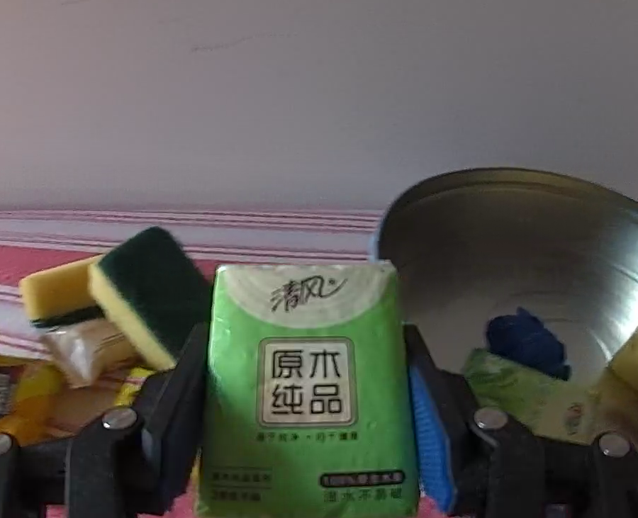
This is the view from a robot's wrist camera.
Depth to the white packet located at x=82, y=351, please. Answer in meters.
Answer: about 0.211 meters
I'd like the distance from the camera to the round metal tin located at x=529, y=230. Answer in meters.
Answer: about 0.292 meters
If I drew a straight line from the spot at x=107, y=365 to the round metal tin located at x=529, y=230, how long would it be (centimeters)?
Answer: about 28.9 centimeters
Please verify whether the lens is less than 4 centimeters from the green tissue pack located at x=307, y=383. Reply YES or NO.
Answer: NO
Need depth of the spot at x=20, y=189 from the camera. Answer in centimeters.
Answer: about 38.4 centimeters
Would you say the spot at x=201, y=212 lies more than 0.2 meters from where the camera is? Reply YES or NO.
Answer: YES
